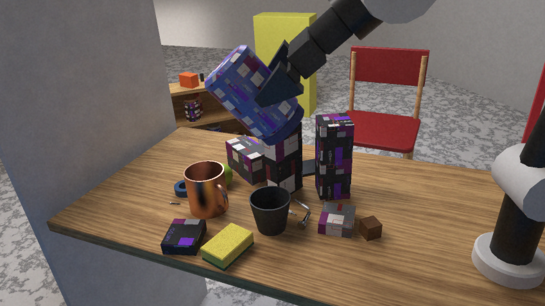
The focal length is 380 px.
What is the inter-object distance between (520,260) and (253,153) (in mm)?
596

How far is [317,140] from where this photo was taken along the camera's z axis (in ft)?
2.878

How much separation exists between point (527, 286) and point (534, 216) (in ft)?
0.475

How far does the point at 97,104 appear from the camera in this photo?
1.016m

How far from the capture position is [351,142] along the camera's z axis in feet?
2.752

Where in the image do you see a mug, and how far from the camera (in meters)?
(206,191), 0.837 meters

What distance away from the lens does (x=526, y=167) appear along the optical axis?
591mm

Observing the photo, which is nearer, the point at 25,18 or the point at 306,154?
the point at 25,18

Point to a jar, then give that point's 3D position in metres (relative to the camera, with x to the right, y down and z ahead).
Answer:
[242, 93], at (-0.040, -0.077, 0.504)

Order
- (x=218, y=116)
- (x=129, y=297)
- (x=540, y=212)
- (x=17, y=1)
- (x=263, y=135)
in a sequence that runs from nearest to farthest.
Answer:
1. (x=263, y=135)
2. (x=540, y=212)
3. (x=17, y=1)
4. (x=129, y=297)
5. (x=218, y=116)

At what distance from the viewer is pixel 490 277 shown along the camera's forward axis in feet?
2.207

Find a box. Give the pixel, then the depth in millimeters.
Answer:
(334, 156), 853 millimeters

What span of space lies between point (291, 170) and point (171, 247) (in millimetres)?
320

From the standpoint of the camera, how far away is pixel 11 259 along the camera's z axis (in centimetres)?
201.8

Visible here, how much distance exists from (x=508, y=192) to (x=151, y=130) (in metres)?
0.993

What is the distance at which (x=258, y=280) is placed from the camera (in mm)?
707

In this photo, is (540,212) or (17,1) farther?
(17,1)

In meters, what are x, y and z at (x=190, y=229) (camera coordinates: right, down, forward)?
(-0.171, 0.160, 0.799)

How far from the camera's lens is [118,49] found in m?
1.056

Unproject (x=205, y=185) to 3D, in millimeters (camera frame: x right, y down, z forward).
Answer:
(-145, 71, 829)
